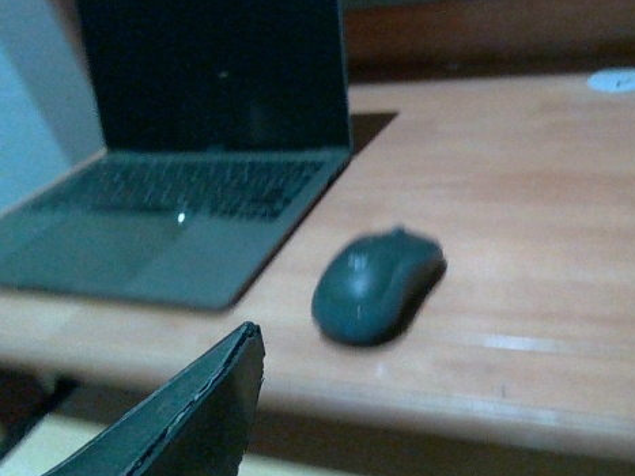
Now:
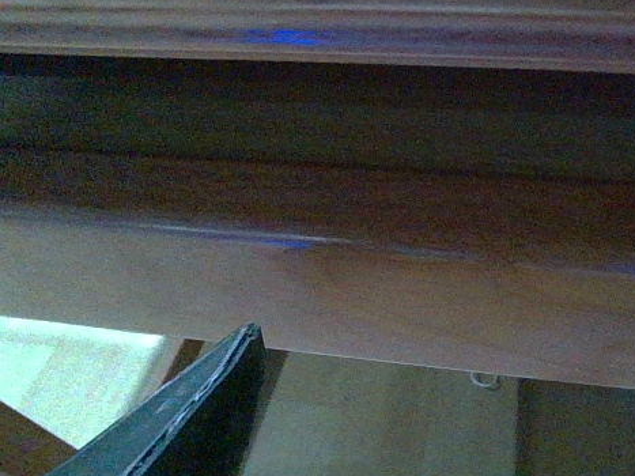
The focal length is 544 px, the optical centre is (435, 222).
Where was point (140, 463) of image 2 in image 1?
on the gripper
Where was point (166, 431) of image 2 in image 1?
on the gripper
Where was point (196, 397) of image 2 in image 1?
on the gripper
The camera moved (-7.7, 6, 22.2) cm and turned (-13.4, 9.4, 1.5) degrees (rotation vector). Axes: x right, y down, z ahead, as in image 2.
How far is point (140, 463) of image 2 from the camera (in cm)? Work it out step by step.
Same point in image 1: it moves with the camera, so can't triangulate
Depth by eye ≈ 6.6 cm
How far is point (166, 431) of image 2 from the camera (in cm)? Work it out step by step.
Same point in image 1: it moves with the camera, so can't triangulate
Depth by eye ≈ 7.1 cm
